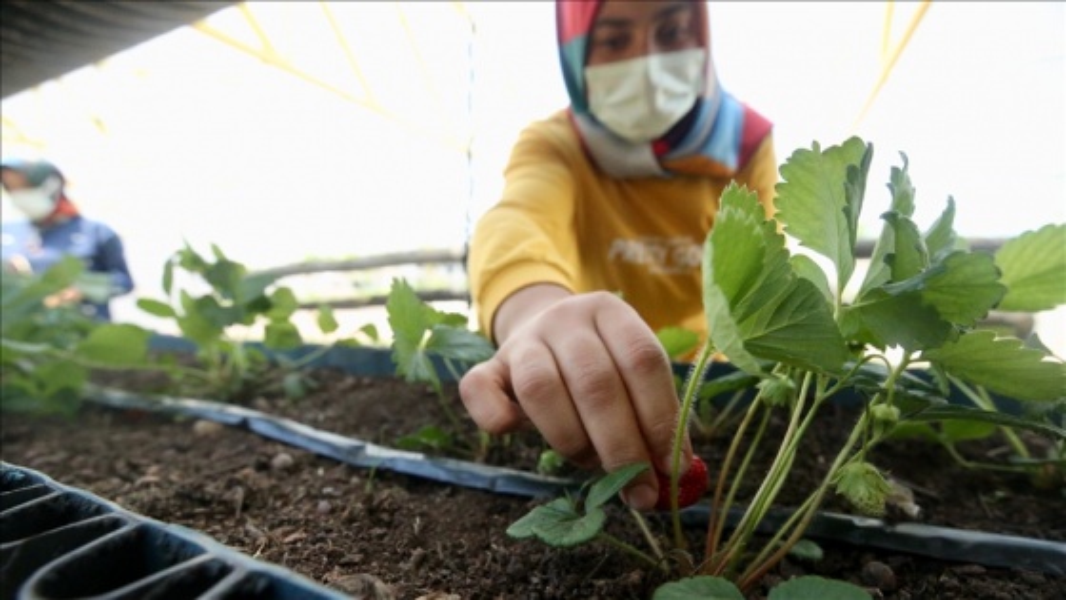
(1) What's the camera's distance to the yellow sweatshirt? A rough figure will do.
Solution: 0.86 metres
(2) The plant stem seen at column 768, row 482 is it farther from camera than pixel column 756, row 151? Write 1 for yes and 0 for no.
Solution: 0
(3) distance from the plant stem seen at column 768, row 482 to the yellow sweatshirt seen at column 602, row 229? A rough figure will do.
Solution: 0.52 metres
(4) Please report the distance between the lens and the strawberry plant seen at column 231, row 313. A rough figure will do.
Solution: 0.80 metres
